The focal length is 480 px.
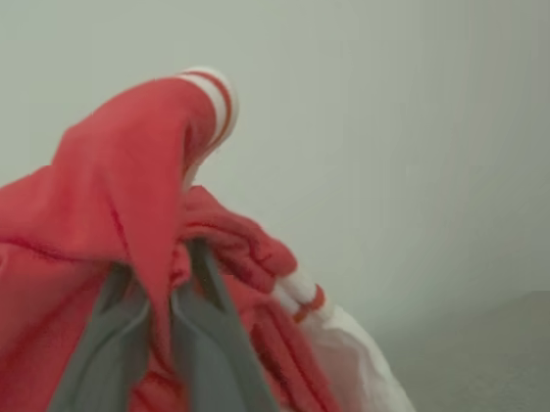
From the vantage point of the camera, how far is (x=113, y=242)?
85 millimetres

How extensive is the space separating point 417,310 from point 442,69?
31.7 cm

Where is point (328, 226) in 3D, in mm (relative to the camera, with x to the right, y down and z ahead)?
(60, 24, 577)

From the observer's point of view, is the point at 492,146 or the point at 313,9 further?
the point at 492,146

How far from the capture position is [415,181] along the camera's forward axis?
0.642 m

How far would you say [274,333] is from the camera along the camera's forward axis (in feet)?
0.366

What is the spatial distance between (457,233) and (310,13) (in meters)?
0.380

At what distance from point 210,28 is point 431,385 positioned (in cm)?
38.1

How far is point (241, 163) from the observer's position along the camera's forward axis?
48.9 cm

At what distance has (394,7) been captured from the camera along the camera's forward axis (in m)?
0.559

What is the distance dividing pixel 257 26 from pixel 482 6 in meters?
0.319

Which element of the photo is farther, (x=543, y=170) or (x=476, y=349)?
(x=543, y=170)

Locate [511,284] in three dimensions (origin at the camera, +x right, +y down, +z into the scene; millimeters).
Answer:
(357, 123, 821)

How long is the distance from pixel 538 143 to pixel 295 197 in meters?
0.420

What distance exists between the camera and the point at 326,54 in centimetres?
52.0

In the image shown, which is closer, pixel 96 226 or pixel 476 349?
pixel 96 226

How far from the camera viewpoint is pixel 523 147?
0.751m

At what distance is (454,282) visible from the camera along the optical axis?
2.419 feet

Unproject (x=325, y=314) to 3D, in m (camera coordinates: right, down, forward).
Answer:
(0.013, 0.028, 0.125)

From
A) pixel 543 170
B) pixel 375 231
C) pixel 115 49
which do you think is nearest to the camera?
pixel 115 49

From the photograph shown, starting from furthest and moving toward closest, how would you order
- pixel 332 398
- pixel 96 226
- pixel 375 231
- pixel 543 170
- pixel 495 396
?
pixel 543 170, pixel 375 231, pixel 495 396, pixel 332 398, pixel 96 226

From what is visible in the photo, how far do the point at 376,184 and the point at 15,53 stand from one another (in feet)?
1.397

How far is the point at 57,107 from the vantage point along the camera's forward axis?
367mm
